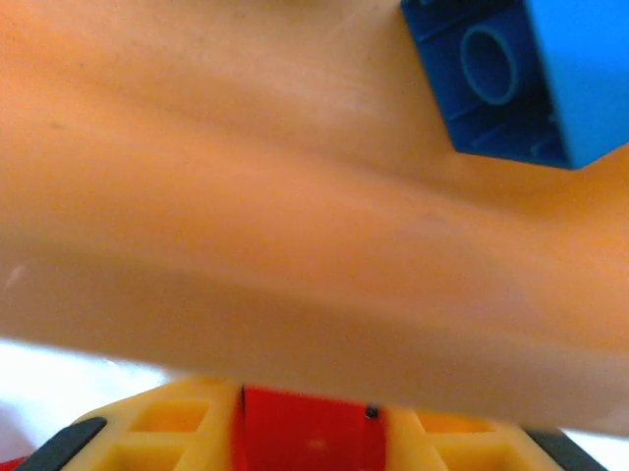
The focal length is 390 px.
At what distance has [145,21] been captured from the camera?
68 mm

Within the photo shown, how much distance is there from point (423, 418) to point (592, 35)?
0.064m

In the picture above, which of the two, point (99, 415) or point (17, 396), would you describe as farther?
point (17, 396)

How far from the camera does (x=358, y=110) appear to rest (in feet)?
0.252

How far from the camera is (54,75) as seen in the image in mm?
69

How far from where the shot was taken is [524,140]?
0.199 feet

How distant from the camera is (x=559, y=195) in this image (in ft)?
0.290

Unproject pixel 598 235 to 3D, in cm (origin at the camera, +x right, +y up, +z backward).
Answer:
(7.2, 0.1, -9.4)

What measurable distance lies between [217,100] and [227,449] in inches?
2.45

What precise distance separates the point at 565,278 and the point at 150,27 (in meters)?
0.108

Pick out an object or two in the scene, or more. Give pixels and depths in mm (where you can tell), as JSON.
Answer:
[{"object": "blue lego", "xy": [511, 78], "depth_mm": 56}, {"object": "orange tub", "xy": [295, 244]}, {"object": "red lego", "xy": [314, 436], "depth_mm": 79}]

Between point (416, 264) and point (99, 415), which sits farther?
point (416, 264)

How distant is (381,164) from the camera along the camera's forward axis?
0.266ft

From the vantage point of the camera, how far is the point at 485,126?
0.238ft

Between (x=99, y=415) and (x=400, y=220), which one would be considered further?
(x=400, y=220)

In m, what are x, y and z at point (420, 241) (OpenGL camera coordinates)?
(0.025, -0.001, -0.087)

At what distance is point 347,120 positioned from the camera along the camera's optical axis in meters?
0.077

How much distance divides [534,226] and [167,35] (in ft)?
0.289
